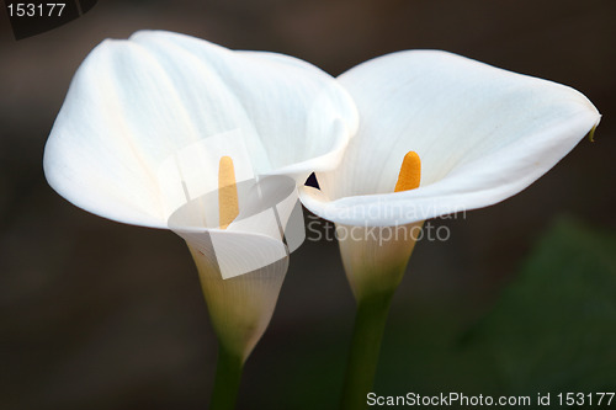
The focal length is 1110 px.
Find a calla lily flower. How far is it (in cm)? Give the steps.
Position in the image: (185, 150)
Opposite edges: (93, 51), (285, 272)
Size in pixels = sqrt((285 - 93)**2 + (272 - 51)**2) = 293 px
Actual size ~ 11.7 cm
Distance from the camera = focal length * actual size / size in pixels = 1110 * 11.7 / 293 = 44.3 cm
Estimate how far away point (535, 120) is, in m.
0.394
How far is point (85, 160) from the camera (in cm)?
39.7
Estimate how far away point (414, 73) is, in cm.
45.8
